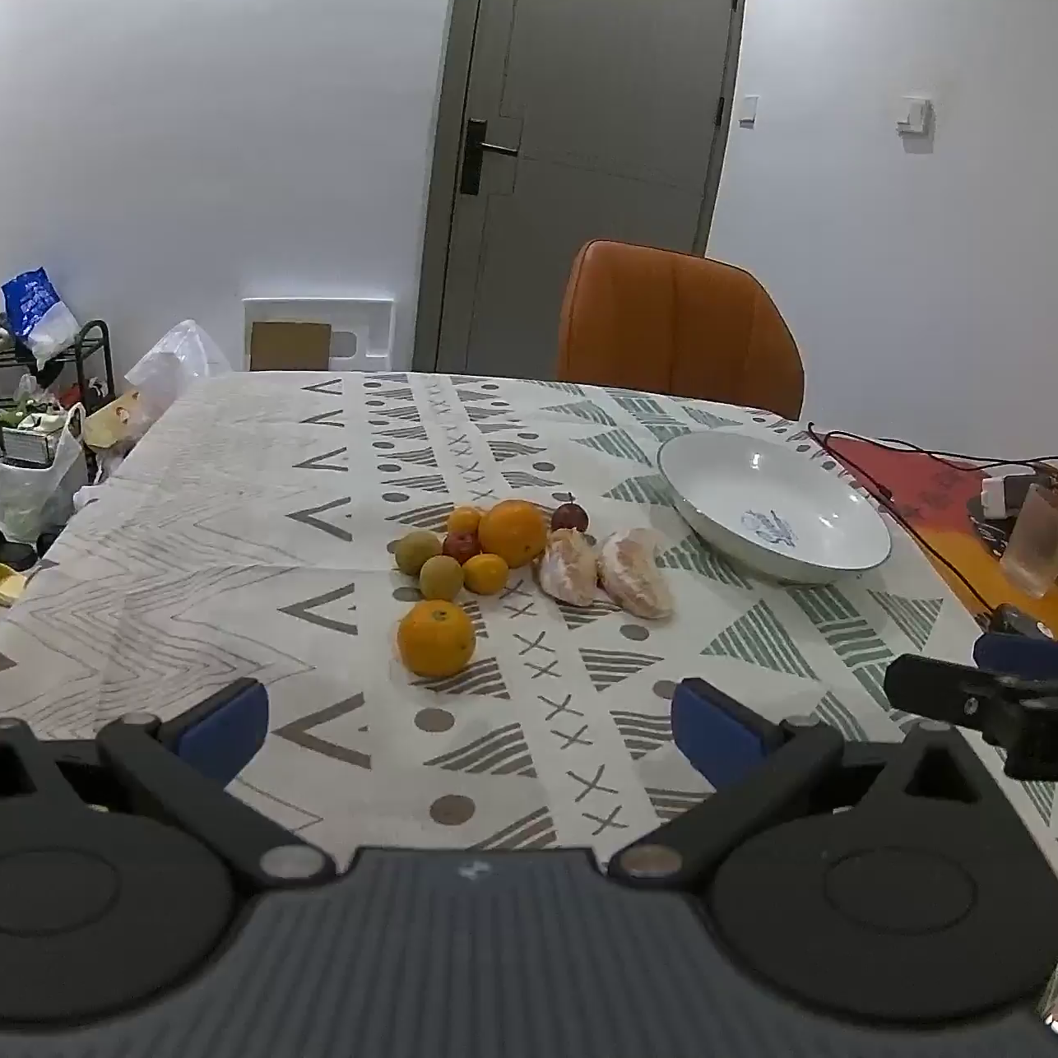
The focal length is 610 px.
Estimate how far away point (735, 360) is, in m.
0.952
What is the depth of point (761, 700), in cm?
30.6
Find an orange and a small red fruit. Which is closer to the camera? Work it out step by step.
Orange: at (436, 636), depth ≈ 28.7 cm
Small red fruit: at (459, 547), depth ≈ 36.9 cm
Depths: 28.7 < 36.9
Closer: orange
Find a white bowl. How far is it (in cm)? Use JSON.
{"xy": [756, 498], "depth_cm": 49.9}
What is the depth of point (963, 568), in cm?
47.1
